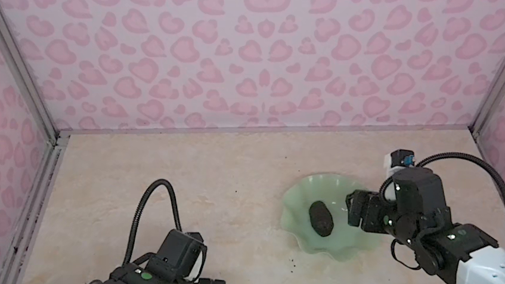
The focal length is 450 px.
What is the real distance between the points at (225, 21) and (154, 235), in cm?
56.4
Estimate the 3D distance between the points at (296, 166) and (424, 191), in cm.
54.0
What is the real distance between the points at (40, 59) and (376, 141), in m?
0.892
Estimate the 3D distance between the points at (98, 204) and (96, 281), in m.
0.521
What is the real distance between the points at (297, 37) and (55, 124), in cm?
70.9
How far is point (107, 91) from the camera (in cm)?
116.7
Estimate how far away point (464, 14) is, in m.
1.008
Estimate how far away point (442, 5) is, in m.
0.995
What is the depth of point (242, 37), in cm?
105.6
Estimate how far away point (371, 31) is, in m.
1.044
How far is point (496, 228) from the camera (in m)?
1.035
